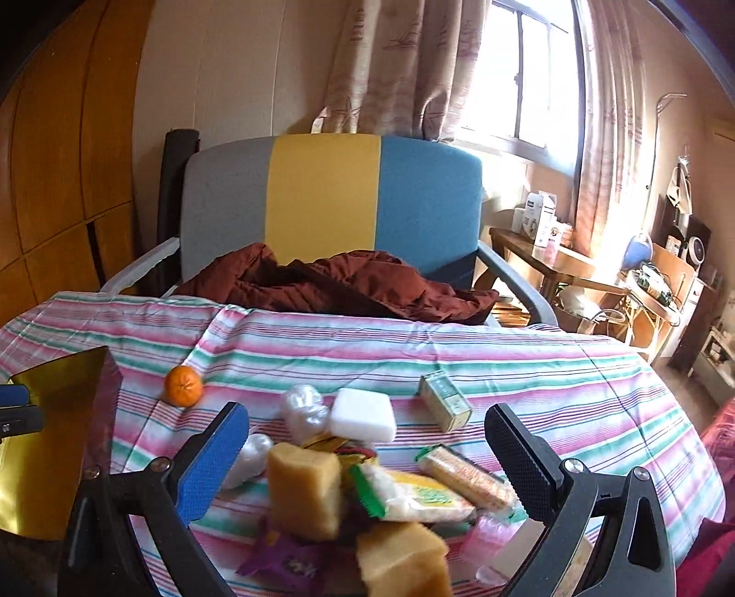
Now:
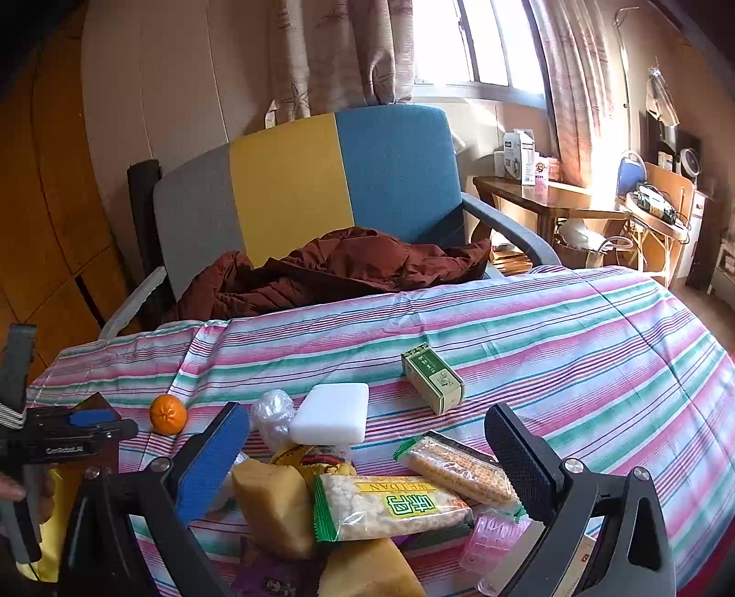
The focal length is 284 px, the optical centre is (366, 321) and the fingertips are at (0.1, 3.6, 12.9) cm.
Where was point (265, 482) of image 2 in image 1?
[309, 464]
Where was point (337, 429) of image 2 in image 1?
[373, 427]
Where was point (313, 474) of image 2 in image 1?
[349, 463]
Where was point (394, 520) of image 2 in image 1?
[423, 507]
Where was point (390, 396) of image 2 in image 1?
[405, 410]
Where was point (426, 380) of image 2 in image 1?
[441, 401]
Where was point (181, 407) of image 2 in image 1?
[199, 381]
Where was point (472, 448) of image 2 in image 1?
[475, 463]
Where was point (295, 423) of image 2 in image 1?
[333, 416]
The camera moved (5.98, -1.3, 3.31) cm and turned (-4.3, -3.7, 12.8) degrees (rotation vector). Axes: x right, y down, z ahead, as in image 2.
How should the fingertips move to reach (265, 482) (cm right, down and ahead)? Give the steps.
Match in image 1: (309, 464)
Lens distortion: too large to triangulate
Estimated depth ~ 15.3 cm
Right of the camera ~ -6.5 cm
Down from the camera ~ 10.3 cm
From the fingertips = (right, down, depth) - fingertips = (-6.5, 10.3, 15.3) - (0.1, 3.6, 12.9) = (-6.6, 6.7, 2.4) cm
Between the fingers? no
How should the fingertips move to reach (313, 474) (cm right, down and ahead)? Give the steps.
Match in image 1: (349, 463)
Lens distortion: too large to triangulate
Estimated depth ~ 17.4 cm
Right of the camera ~ -3.7 cm
Down from the camera ~ 10.6 cm
From the fingertips = (right, down, depth) - fingertips = (-3.7, 10.6, 17.4) - (0.1, 3.6, 12.9) = (-3.8, 7.0, 4.5) cm
Between the fingers? no
